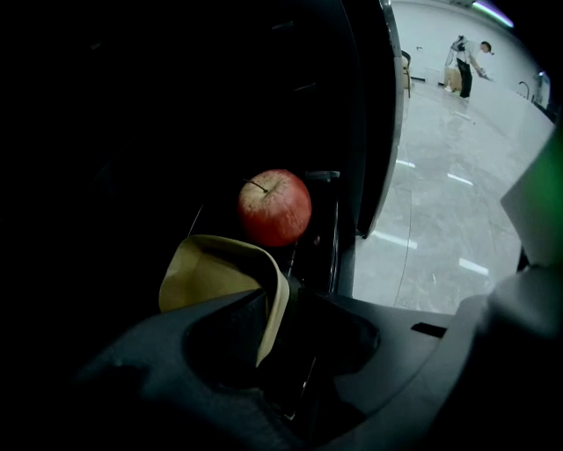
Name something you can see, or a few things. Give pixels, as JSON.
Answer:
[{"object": "tan container", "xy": [211, 273]}, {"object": "red apple", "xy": [274, 207]}]

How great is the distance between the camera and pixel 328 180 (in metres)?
0.19

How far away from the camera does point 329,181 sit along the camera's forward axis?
0.19 m
